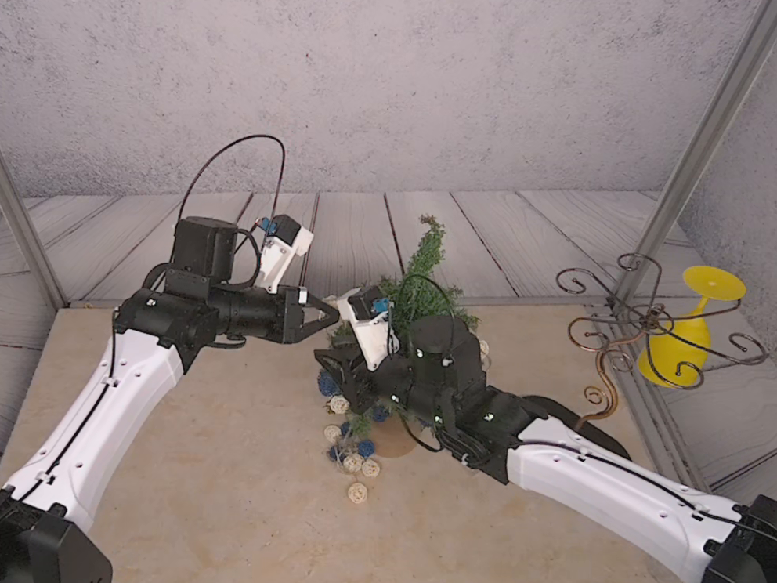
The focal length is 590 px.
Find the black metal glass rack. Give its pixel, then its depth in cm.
(630, 301), 124.2 cm
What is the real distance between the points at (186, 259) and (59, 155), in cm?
57.2
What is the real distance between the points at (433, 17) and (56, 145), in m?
0.642
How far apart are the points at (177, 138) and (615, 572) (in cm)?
97.4
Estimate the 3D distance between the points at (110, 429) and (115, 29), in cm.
66.4
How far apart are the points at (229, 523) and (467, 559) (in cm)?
36.8
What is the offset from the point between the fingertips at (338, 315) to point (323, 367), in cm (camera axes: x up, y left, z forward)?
-6.5, 1.9, 0.7
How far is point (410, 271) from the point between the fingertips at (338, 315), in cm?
10.9
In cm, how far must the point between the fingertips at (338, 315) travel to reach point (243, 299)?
14.0
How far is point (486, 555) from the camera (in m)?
0.892
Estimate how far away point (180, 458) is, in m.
1.012
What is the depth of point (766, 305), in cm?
88.2
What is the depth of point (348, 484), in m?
0.958
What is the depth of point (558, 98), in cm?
94.5
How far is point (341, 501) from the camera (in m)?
0.950
